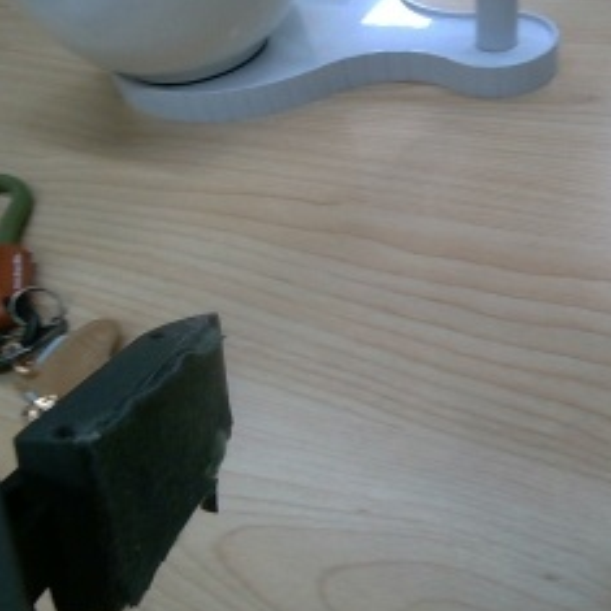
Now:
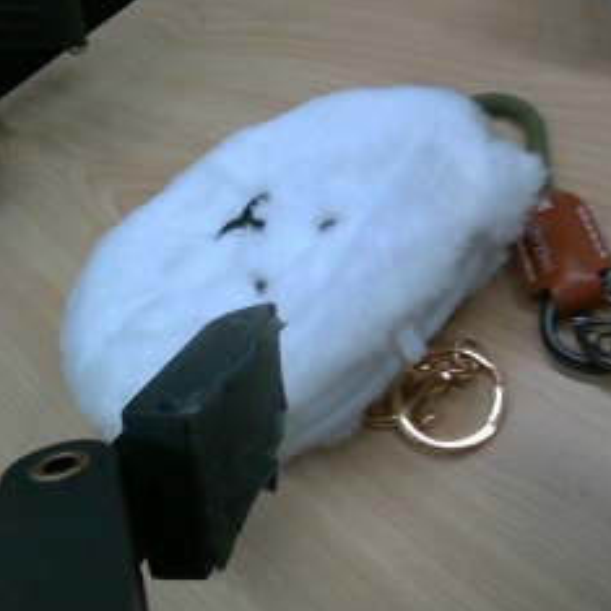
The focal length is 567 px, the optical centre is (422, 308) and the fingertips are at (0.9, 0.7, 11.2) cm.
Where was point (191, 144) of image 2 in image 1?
out of view
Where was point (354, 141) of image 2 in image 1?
out of view
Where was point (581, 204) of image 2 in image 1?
[21, 251]
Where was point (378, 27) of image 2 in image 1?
out of view
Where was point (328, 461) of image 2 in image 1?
out of view
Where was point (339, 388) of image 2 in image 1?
out of view
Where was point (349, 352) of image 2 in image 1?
out of view
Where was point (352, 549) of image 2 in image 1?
out of view
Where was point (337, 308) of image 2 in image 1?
out of view
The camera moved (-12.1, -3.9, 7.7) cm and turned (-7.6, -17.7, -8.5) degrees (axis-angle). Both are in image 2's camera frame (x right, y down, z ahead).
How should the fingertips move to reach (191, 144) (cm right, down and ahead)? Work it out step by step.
In image 1: out of view, so can't triangulate
Estimated depth ≈ 25.7 cm
Right of the camera = (x - centre x) · depth / focal length = (191 - 422) · 25.7 / 567 = -10.5 cm
Down from the camera = (y - centre y) · depth / focal length = (144 - 308) · 25.7 / 567 = -7.4 cm
Offset = (right, down, depth) - fingertips = (-10.5, -7.4, 25.7) - (0.9, 0.7, 11.2) = (-11.4, -8.1, 14.5) cm
Would closing now pinch that exact spot? no
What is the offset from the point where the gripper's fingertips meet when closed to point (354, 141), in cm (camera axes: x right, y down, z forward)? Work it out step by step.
In image 1: out of view, so can't triangulate
Estimated depth ≈ 17.4 cm
Right of the camera = (x - centre x) · depth / focal length = (354 - 422) · 17.4 / 567 = -2.1 cm
Down from the camera = (y - centre y) · depth / focal length = (141 - 308) · 17.4 / 567 = -5.1 cm
Offset = (right, down, depth) - fingertips = (-2.1, -5.1, 17.4) - (0.9, 0.7, 11.2) = (-3.0, -5.8, 6.2) cm
Would closing now pinch that exact spot? no
